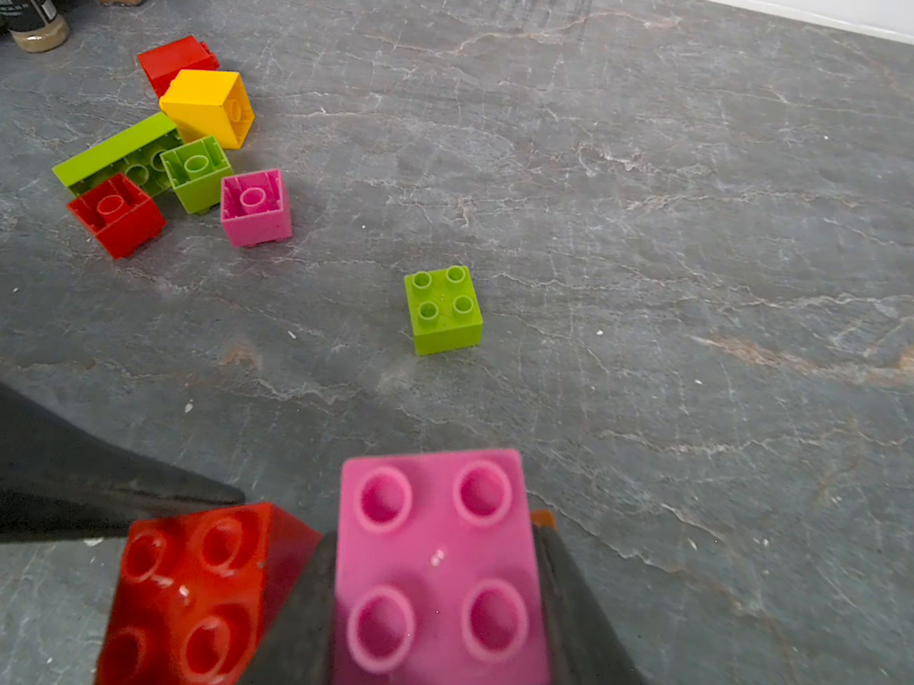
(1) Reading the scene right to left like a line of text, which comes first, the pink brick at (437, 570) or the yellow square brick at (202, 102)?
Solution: The pink brick
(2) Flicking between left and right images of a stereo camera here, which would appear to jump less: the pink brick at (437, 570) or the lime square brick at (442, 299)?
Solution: The lime square brick
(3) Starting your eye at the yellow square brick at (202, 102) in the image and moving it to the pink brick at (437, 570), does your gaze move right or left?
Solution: Right
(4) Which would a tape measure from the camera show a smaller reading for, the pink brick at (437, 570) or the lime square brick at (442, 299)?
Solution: The pink brick
